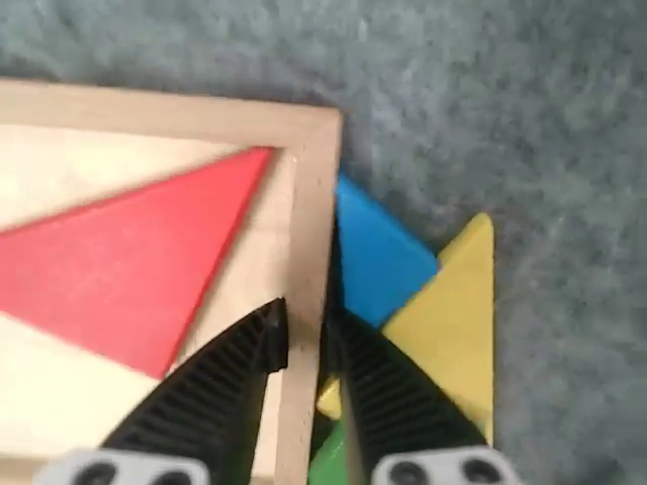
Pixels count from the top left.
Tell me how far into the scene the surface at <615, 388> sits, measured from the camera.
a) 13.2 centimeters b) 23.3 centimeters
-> a
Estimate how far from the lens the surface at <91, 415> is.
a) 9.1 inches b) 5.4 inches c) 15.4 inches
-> b
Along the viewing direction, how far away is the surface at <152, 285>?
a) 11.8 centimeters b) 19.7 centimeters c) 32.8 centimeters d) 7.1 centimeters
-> a
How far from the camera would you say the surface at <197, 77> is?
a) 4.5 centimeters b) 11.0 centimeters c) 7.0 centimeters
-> b
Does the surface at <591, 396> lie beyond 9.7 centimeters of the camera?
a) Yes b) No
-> a
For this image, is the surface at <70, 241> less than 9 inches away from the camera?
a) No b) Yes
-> b
